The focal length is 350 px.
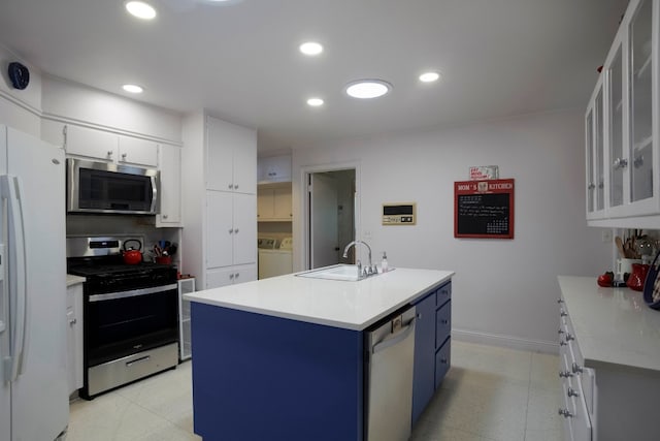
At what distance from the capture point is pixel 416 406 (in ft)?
6.72

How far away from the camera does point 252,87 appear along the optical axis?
276cm

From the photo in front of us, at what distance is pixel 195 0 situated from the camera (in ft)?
5.52

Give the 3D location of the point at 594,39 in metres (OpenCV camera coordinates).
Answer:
(1.56, -1.06, 2.05)

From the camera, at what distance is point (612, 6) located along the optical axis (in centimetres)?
174

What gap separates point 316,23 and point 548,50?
4.80 ft

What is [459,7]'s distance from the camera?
1.75 metres

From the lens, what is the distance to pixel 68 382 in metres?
2.37

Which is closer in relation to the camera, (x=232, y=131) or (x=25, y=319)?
(x=25, y=319)

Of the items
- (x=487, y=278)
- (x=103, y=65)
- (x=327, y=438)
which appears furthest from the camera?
(x=487, y=278)

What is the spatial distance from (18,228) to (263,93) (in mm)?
1902

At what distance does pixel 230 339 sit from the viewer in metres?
1.78

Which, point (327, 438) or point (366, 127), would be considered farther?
point (366, 127)

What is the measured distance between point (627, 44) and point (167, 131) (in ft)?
11.0

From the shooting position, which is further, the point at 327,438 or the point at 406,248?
the point at 406,248

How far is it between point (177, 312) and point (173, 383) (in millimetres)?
606

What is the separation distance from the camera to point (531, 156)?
3.43m

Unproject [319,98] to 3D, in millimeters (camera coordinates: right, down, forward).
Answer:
(-94, -1058, 3031)

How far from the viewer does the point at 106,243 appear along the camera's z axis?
302 cm

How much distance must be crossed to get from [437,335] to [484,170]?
196cm

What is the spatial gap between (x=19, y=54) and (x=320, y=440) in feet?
9.46

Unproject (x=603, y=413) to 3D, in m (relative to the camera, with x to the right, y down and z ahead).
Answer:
(0.80, 0.56, 1.02)

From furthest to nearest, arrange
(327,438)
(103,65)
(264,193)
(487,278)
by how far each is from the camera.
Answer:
(264,193), (487,278), (103,65), (327,438)
